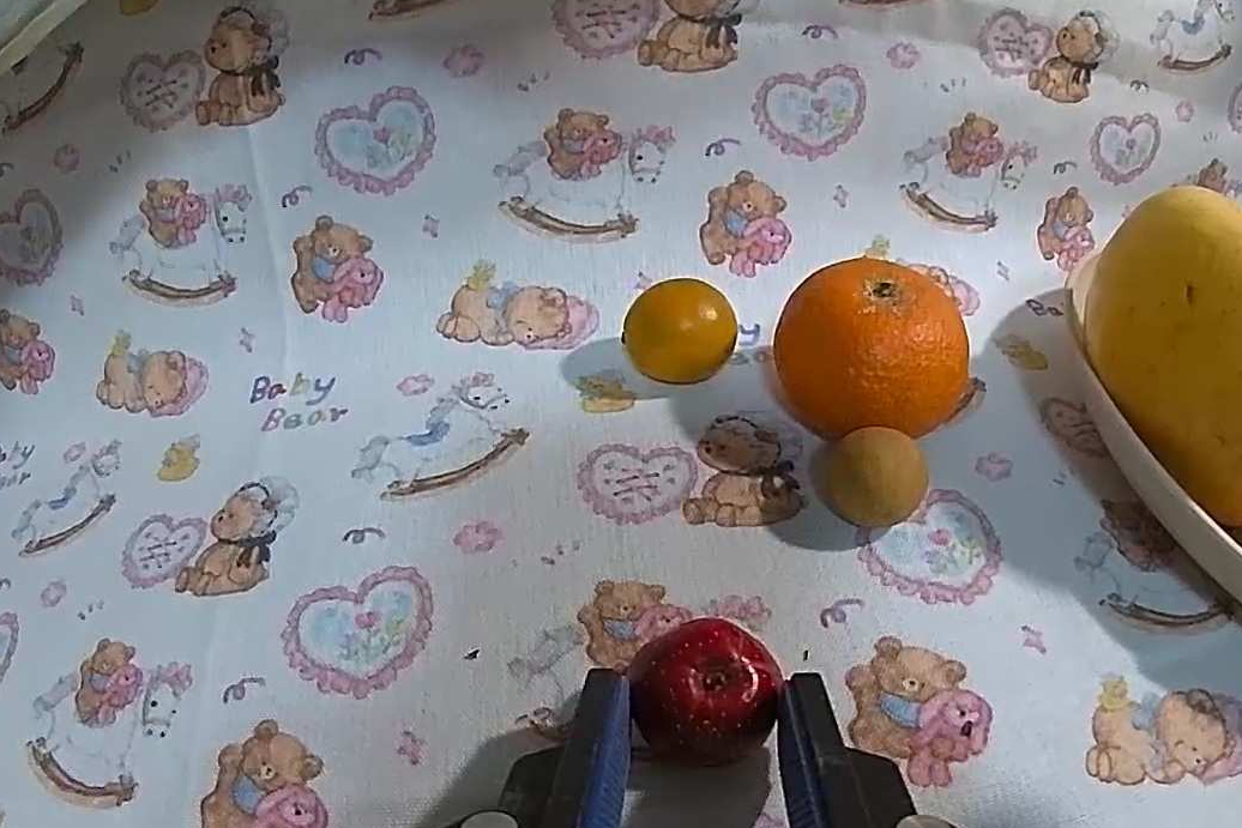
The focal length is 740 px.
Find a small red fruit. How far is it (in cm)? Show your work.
Pixel: (706, 689)
Opposite edges: (668, 630), (740, 756)
Apparent size = sqrt((740 - 668)**2 + (756 - 630)**2) = 145 px
Physical size ~ 2.6 cm
Depth = focal length * physical size / apparent size = 740 * 2.6 / 145 = 13.3 cm
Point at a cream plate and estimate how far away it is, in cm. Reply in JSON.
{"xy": [1156, 471], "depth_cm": 14.5}
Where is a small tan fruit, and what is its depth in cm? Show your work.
Pixel: (870, 477)
Opposite edges: (826, 503), (921, 454)
Apparent size = sqrt((921 - 826)**2 + (503 - 454)**2) = 107 px
Physical size ~ 2.4 cm
Depth = focal length * physical size / apparent size = 740 * 2.4 / 107 = 16.6 cm
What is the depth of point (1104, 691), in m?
0.139
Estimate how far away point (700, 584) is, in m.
0.159
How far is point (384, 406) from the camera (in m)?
0.196
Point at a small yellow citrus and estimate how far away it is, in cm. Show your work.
Pixel: (679, 330)
Opposite edges: (622, 331), (739, 331)
Apparent size = 739 - 622 = 117 px
Physical size ~ 3.1 cm
Depth = focal length * physical size / apparent size = 740 * 3.1 / 117 = 19.6 cm
